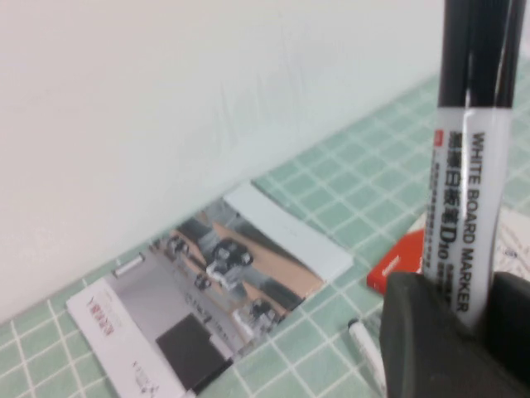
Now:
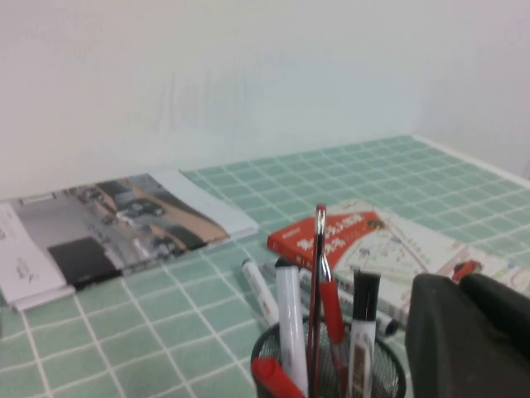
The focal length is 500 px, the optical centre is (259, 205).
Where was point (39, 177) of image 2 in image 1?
[121, 237]
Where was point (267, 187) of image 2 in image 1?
[348, 186]
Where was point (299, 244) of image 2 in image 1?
hidden
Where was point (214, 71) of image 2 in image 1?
[263, 74]
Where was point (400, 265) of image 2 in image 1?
hidden
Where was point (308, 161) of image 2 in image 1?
[386, 125]
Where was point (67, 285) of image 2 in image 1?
[186, 393]
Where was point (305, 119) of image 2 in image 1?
[374, 77]
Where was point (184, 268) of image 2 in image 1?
[289, 336]
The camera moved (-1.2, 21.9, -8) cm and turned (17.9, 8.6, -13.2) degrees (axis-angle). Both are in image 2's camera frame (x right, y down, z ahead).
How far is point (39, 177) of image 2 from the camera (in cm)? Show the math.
Match in image 1: (121, 237)
Lens distortion: small
Without the rotation = (121, 237) rotated by (-17.9, -8.6, 13.2) degrees = (1, 361)
Parallax in y = 361 − 177 = 184 px
Pixels from centre = 361 − 205 = 156 px
Depth = (focal length × move down − pixels from centre × move ahead) ÷ parallax = (500 × 21.9 − 156 × (-8)) ÷ 184 = (10950 − (-1248)) ÷ 184 = 12198 ÷ 184 = 66.3 cm
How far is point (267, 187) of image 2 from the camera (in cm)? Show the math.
Match in image 1: (348, 186)
Lens distortion: small
Without the rotation = (348, 186) rotated by (-17.9, -8.6, 13.2) degrees = (258, 357)
Parallax in y = 357 − 187 = 170 px
Pixels from centre = 357 − 205 = 152 px
Depth = (focal length × move down − pixels from centre × move ahead) ÷ parallax = (500 × 21.9 − 152 × (-8)) ÷ 170 = (10950 − (-1216)) ÷ 170 = 12166 ÷ 170 = 71.6 cm
